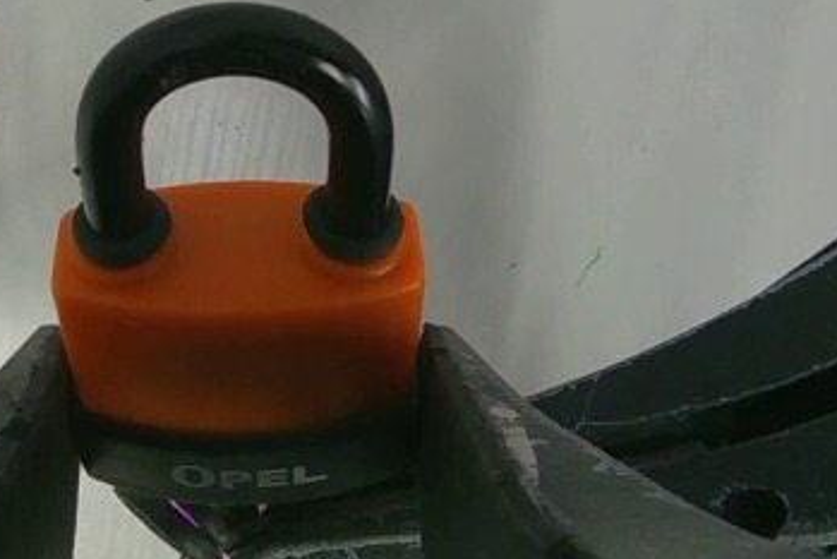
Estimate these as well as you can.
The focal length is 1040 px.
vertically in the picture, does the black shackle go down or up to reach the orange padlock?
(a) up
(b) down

(b)

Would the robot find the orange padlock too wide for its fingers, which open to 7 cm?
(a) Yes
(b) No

(b)

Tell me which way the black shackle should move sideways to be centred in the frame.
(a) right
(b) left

(a)

